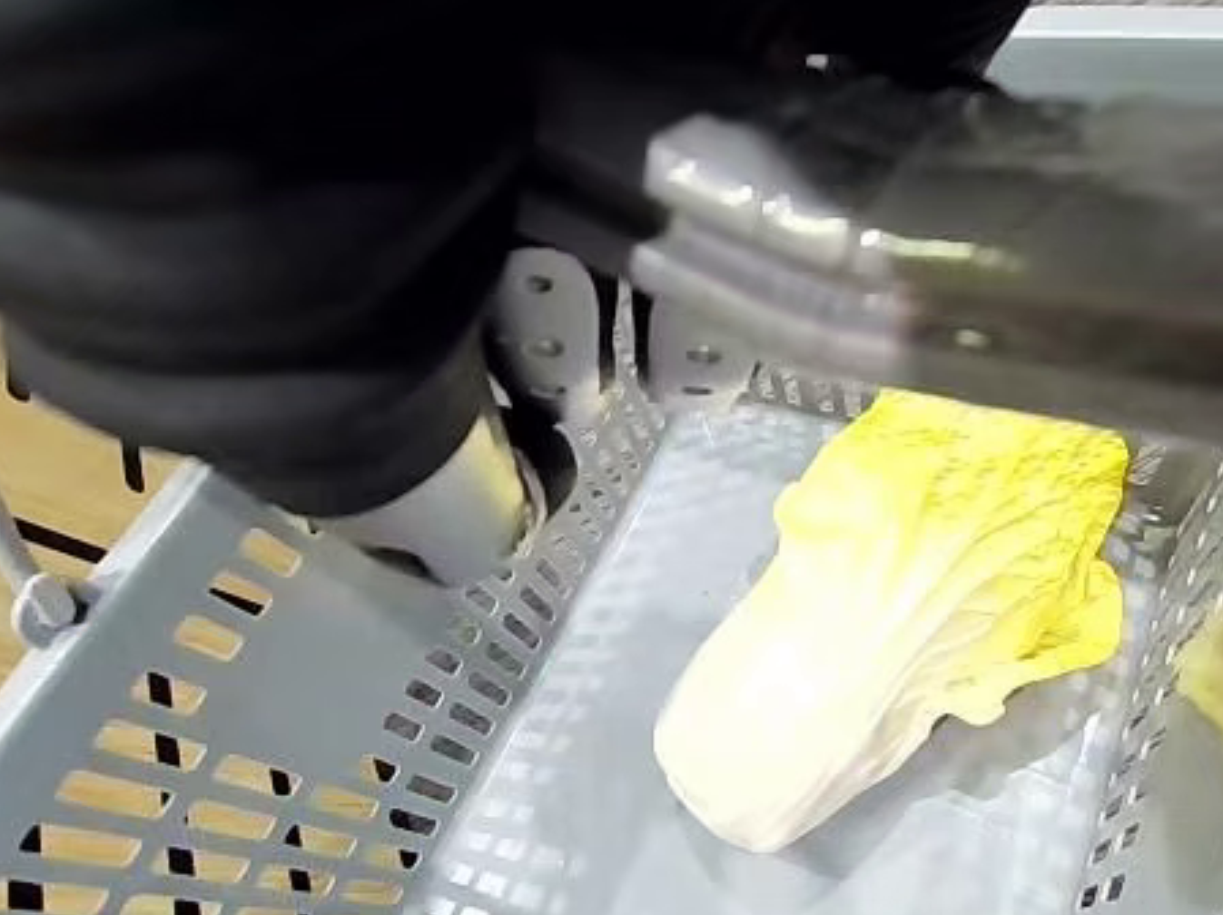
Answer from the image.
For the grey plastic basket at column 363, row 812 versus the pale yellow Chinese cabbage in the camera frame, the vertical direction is down.
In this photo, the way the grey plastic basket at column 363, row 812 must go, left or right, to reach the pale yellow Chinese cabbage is right.
